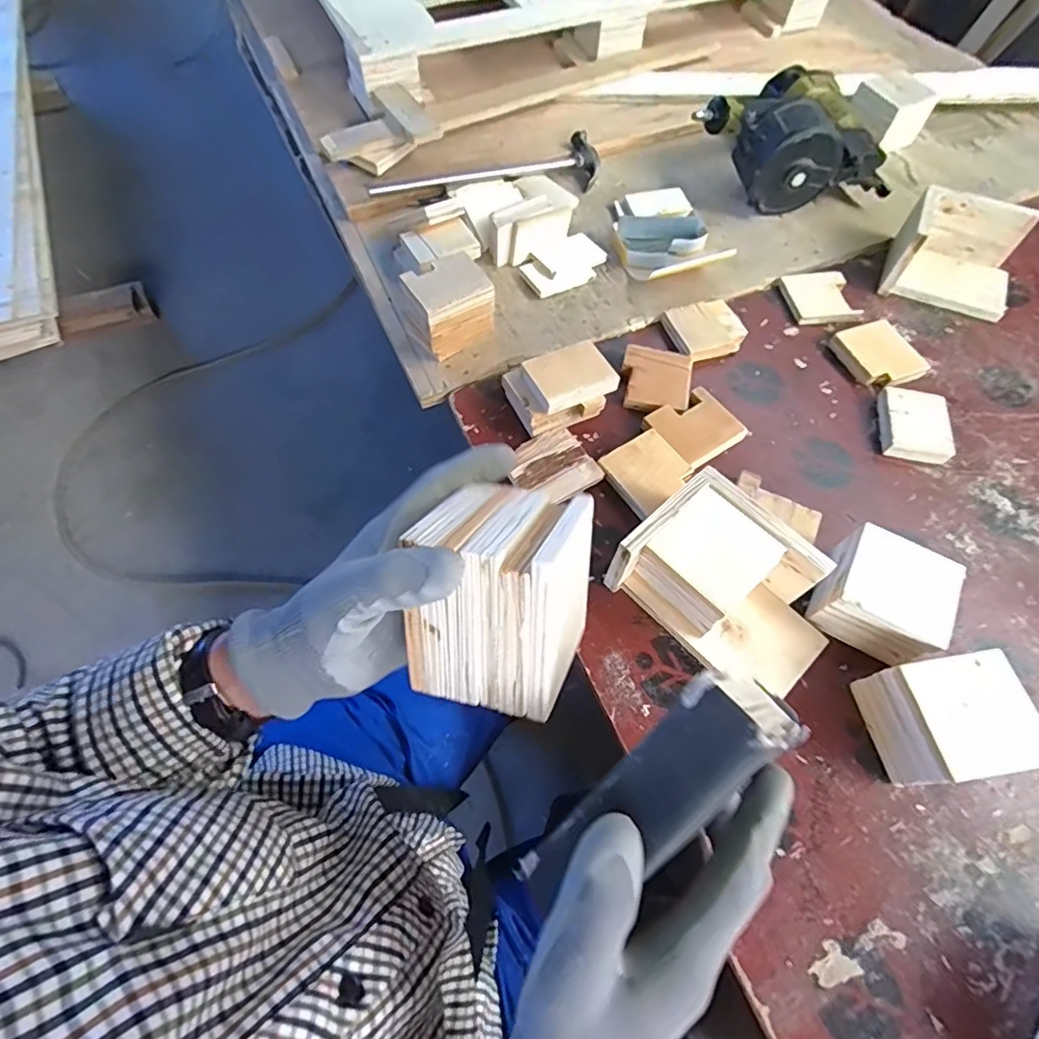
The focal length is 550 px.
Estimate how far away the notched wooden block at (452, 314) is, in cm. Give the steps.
Endpoints: (438, 260), (470, 347)
True size ≈ 11.8 cm
Size in pixels = √((470 - 438)² + (347 - 260)²) = 93 px
Depth = focal length · true size / size in pixels = 550 · 11.8 / 93 = 69.8 cm
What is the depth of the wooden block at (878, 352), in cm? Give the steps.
Endpoints: (827, 342), (930, 368)
True size ≈ 13.7 cm
Size in pixels = √((930 - 827)² + (368 - 342)²) = 106 px
Depth = focal length · true size / size in pixels = 550 · 13.7 / 106 = 71.1 cm
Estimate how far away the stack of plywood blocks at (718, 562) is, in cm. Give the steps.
Endpoints: (662, 503), (792, 603)
True size ≈ 15.8 cm
Size in pixels = √((792 - 662)² + (603 - 503)²) = 164 px
Depth = focal length · true size / size in pixels = 550 · 15.8 / 164 = 53.0 cm
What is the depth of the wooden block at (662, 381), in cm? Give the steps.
Endpoints: (622, 370), (692, 370)
True size ≈ 8.8 cm
Size in pixels = 692 - 622 = 70 px
Depth = focal length · true size / size in pixels = 550 · 8.8 / 70 = 69.1 cm
